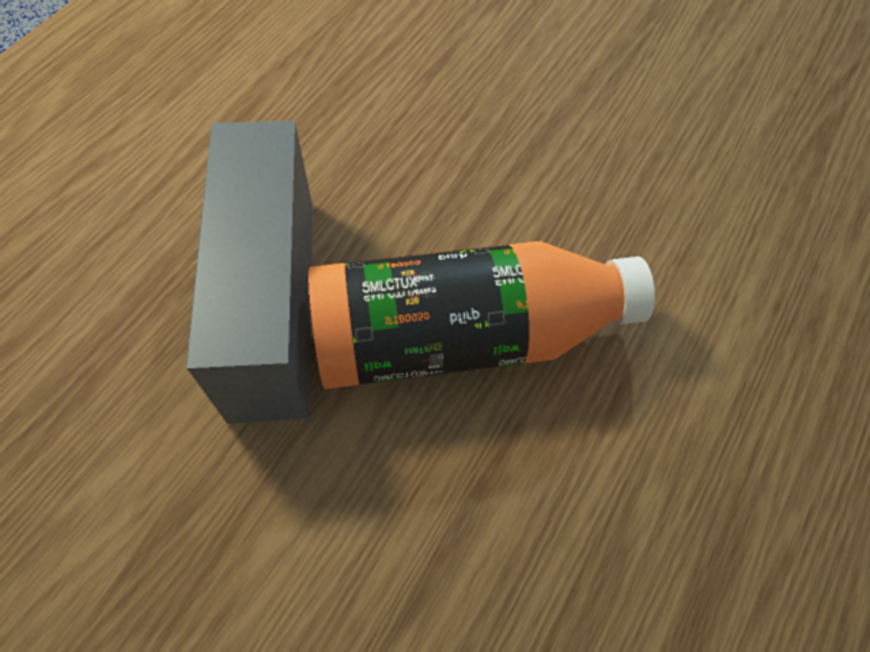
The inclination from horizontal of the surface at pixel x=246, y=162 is 0°.
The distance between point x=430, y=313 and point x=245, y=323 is 3 inches.
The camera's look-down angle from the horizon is 63°.
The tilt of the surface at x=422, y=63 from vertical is 90°.
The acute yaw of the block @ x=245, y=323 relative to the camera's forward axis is 7°.
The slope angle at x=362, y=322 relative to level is 28°.
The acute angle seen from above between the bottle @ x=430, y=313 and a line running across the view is 9°.
